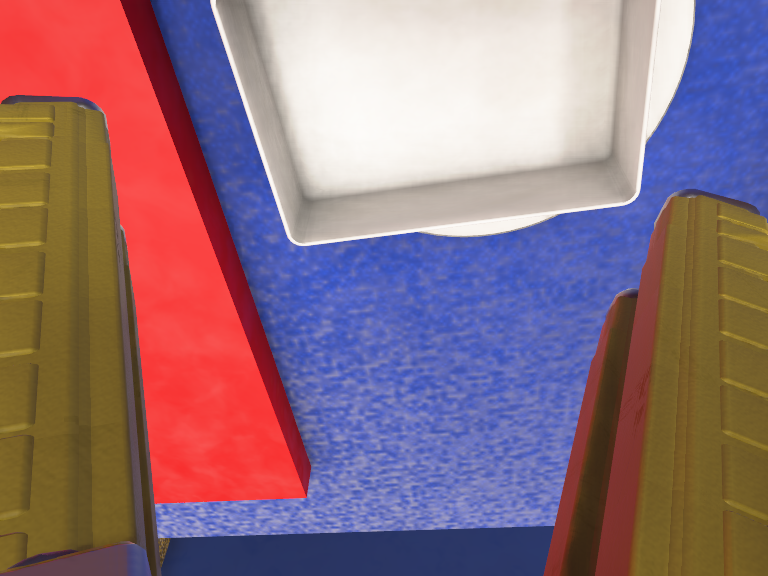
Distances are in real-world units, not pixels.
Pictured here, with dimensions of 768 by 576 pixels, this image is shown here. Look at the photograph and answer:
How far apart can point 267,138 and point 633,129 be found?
0.216 meters

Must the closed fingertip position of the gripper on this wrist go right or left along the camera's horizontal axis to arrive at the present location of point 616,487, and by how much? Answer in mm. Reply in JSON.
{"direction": "right", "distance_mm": 32}

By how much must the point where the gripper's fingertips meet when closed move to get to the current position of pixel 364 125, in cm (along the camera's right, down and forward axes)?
(-1.3, -9.2, 25.4)

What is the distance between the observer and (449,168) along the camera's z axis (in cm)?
41.9

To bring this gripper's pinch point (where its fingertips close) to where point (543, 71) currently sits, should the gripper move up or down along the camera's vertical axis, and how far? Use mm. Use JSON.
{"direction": "up", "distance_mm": 119}

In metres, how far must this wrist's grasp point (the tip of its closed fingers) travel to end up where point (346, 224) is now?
0.258

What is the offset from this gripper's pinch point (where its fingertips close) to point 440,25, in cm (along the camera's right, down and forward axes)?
(3.4, -14.1, 21.3)

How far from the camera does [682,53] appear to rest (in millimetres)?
370

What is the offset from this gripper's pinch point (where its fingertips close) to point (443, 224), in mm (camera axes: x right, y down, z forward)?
(38, -25, 236)

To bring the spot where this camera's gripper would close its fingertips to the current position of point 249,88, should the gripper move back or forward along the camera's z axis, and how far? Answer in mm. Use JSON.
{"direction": "forward", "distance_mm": 192}

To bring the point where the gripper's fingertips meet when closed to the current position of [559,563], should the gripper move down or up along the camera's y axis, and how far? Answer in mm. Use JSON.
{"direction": "down", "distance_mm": 61}

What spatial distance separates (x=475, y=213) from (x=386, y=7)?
13.4 cm

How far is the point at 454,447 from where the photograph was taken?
66.7cm

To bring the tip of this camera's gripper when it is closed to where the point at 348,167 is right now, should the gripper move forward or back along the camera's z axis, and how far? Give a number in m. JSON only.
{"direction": "forward", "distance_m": 0.274}

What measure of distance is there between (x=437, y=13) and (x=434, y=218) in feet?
0.398

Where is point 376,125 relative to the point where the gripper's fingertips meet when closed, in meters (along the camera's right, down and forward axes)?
(-0.005, -0.092, 0.254)

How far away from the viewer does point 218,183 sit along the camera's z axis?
0.463 metres

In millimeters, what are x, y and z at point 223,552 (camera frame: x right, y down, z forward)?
(-282, 465, 1060)

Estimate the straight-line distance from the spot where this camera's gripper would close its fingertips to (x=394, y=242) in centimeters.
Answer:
34.7

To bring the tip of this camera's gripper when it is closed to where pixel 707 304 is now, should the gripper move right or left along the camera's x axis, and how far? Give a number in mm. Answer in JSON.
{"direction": "right", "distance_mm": 55}
